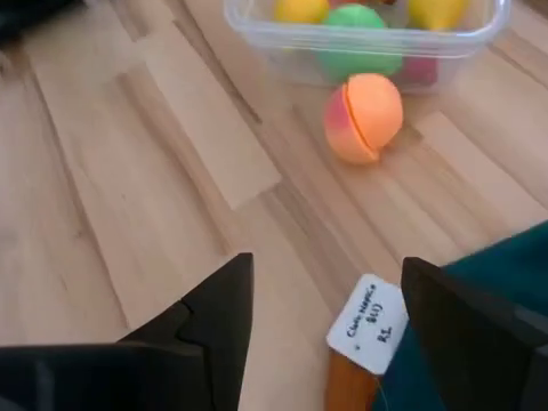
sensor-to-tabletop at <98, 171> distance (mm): 294
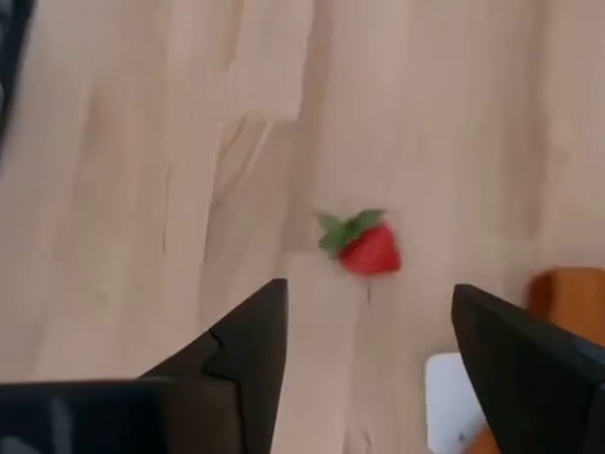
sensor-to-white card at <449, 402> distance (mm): 203
